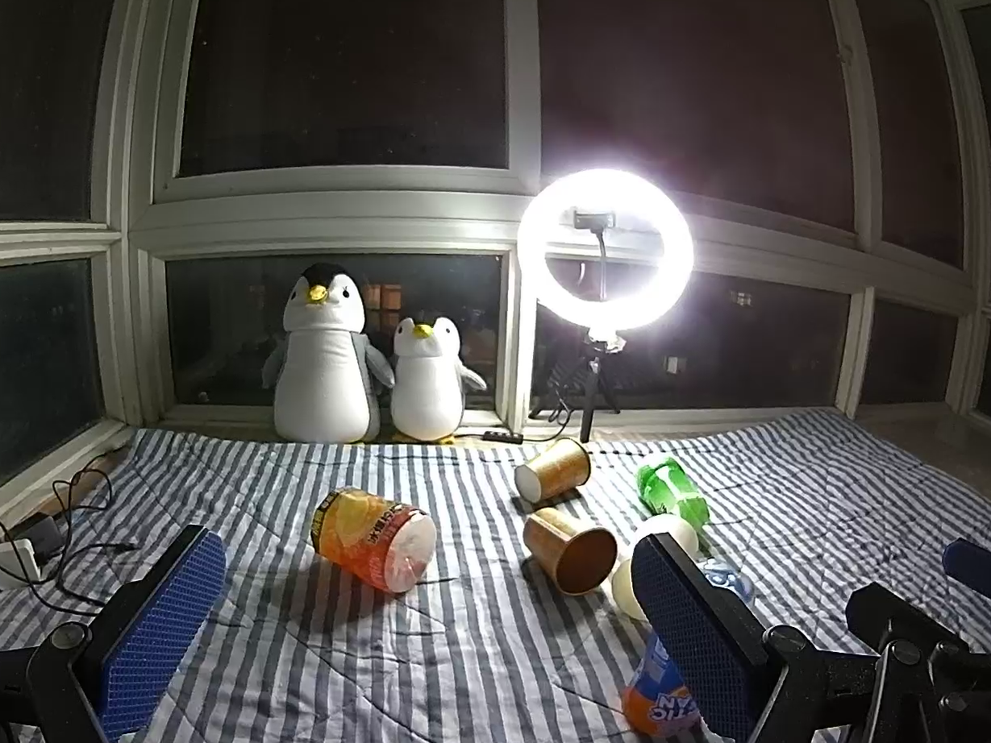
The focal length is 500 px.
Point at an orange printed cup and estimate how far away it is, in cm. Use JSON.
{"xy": [384, 541], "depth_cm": 42.3}
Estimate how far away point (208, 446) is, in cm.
73.6
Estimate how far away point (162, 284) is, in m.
0.861
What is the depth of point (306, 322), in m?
0.767
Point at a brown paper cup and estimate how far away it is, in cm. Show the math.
Location: (563, 465)
Opposite edges: (517, 488), (588, 453)
Size in pixels = √((588 − 517)² + (488 − 453)²) = 79 px
Real size ≈ 10.6 cm
Distance = focal length × real size / size in pixels = 500 × 10.6 / 79 = 67.1 cm
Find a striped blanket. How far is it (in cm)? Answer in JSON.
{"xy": [455, 712], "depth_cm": 30.8}
